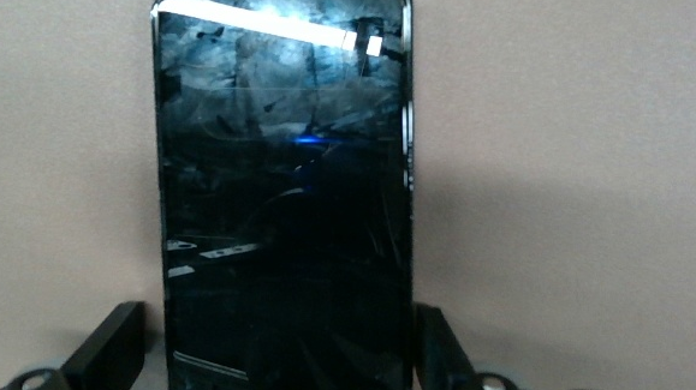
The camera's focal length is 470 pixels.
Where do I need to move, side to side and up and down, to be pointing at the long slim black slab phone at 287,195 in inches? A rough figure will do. 0 to the right, 2 up
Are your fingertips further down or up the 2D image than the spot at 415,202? down
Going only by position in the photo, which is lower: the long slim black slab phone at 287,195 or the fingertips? the fingertips
